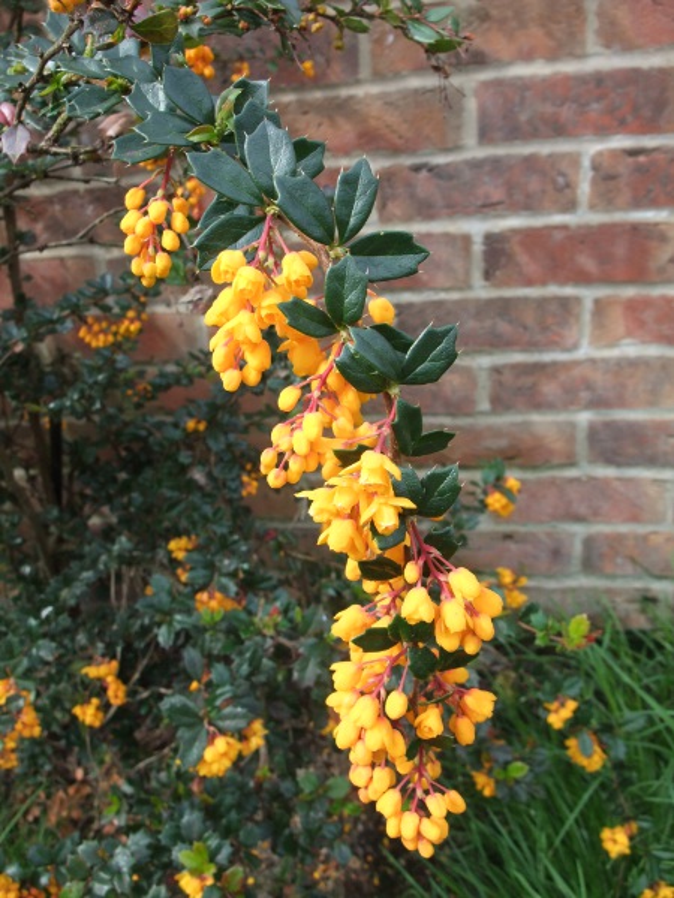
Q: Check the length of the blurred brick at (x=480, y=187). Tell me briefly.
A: 21 cm end to end.
